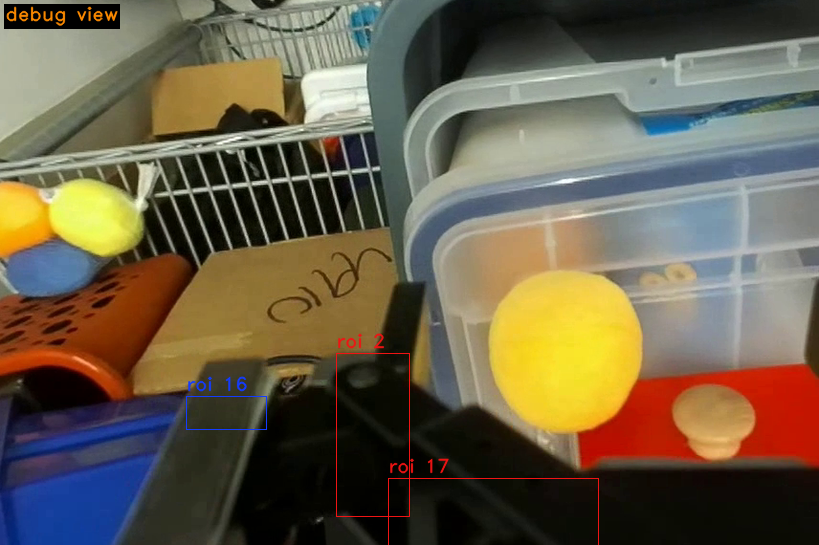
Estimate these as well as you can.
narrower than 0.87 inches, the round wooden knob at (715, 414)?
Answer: No.
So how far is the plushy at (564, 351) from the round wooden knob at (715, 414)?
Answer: About 3.0 inches.
